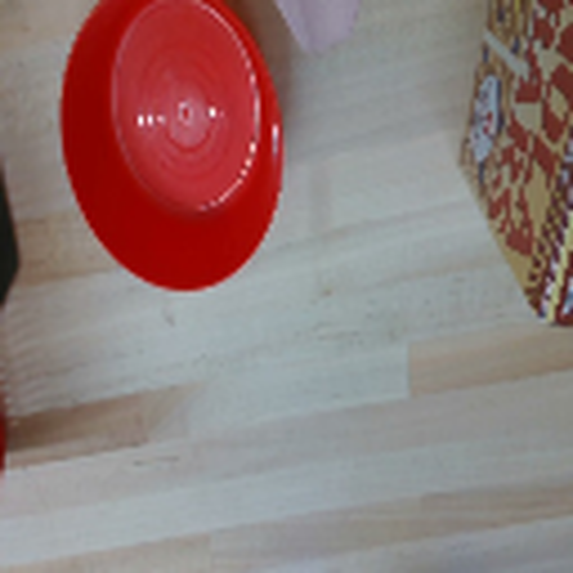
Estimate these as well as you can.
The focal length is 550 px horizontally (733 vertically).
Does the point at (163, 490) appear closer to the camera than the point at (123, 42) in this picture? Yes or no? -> No
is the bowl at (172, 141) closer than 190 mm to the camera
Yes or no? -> No
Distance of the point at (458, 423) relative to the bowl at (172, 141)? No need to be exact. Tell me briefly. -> 239 mm
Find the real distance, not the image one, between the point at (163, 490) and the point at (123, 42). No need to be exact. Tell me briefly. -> ~237 mm
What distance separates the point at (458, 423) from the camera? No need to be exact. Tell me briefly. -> Close to 387 mm.
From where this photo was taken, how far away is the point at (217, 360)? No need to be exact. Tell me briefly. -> Estimated at 370 mm.
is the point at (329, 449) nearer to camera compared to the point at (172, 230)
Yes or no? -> No
